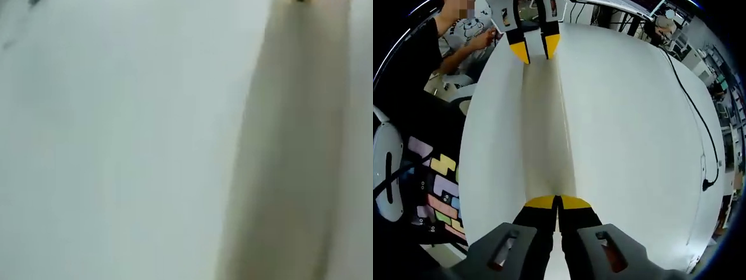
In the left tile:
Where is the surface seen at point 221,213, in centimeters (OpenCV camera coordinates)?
(2.1, 4.4, 15.5)

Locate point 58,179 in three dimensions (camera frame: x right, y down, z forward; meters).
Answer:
(-0.114, 0.028, 0.210)

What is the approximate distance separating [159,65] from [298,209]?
5.87 inches

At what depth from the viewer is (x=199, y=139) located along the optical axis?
6.92 inches

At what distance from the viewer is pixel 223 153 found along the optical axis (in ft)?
0.548

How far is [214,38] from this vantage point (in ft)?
0.660

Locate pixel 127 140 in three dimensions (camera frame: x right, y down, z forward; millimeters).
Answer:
(-44, -1, 195)

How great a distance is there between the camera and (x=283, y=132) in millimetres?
156

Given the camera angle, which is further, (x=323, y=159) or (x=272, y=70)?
(x=272, y=70)

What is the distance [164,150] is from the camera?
0.182 m

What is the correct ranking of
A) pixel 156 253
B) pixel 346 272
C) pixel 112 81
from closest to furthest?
pixel 346 272
pixel 156 253
pixel 112 81

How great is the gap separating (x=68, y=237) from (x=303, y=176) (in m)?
0.182

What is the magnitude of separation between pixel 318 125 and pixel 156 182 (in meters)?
0.112

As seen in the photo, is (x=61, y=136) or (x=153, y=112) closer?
(x=153, y=112)

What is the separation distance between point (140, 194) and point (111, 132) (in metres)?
0.056

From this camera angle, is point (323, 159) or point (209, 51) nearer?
point (323, 159)

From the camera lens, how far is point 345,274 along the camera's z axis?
0.119 meters

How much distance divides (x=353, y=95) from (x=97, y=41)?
0.774 ft

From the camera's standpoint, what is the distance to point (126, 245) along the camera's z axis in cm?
17.1

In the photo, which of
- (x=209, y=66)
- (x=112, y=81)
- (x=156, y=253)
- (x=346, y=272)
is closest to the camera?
(x=346, y=272)

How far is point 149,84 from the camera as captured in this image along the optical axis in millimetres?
205

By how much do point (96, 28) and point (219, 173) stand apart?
21.1cm

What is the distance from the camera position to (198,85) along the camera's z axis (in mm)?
190
